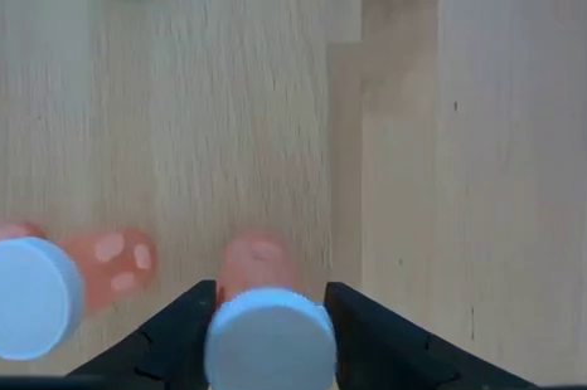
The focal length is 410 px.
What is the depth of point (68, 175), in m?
0.151
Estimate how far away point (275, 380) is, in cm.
7.7
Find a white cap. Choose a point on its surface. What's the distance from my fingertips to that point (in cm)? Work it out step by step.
Where the fingertips would meet: at (273, 301), depth ≈ 11.0 cm
White cap: at (270, 347), depth ≈ 7.7 cm
Ahead = object depth − fingertip depth = 7.7 − 11.0 = -3.3 cm
Right of the fingertips ≈ -0.4 cm
Down from the fingertips ≈ 0.3 cm
Straight-line distance = √(ahead² + right² + down²) = √((-3.3)² + (-0.4)² + 0.3²) = 3.3 cm
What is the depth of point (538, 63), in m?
0.259
